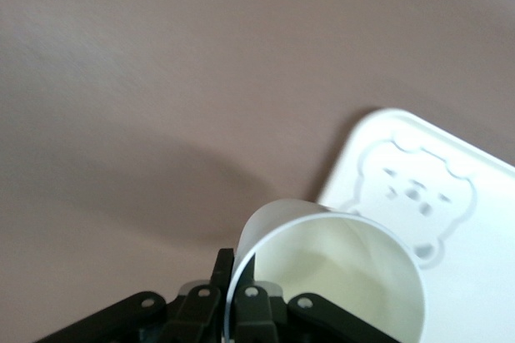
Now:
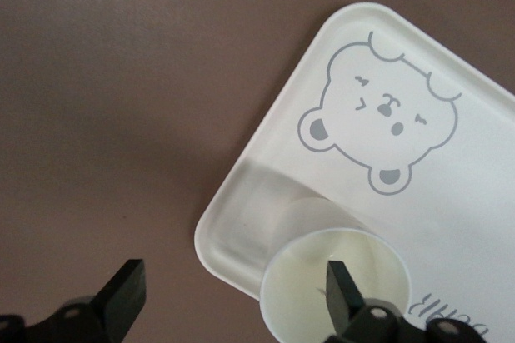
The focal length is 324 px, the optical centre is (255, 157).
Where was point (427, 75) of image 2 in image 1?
[445, 160]
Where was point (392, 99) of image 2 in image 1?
[417, 184]
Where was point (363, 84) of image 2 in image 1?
[391, 175]
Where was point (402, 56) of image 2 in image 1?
[422, 147]
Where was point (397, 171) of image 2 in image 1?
[430, 246]
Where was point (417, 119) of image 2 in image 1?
[441, 198]
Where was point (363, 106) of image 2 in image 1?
[393, 193]
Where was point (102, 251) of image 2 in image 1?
out of view
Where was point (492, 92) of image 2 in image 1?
[502, 168]
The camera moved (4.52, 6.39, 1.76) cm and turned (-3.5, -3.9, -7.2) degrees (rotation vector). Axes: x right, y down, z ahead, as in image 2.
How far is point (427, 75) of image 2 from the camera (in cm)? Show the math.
Same point in image 1: (445, 160)
Lens distortion: small
Without the rotation = (445, 160) rotated by (3.5, 3.9, 7.2) degrees = (475, 166)
Parallax in y = 166 − 75 = 91 px
Pixels from centre = 166 − 157 = 9 px
Depth = (focal length × move down − pixels from centre × move ahead) / parallax = (324 × 6.39 − 9 × 1.76) / 91 = (2070.36 − 15.84) / 91 = 2054.52 / 91 = 22.6 cm
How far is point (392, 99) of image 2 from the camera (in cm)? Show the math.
Same point in image 1: (417, 184)
Lens distortion: small
Without the rotation = (417, 184) rotated by (3.5, 3.9, 7.2) degrees = (441, 187)
Parallax in y = 187 − 99 = 88 px
Pixels from centre = 187 − 157 = 30 px
Depth = (focal length × move down − pixels from centre × move ahead) / parallax = (324 × 6.39 − 30 × 1.76) / 88 = (2070.36 − 52.8) / 88 = 2017.56 / 88 = 22.9 cm
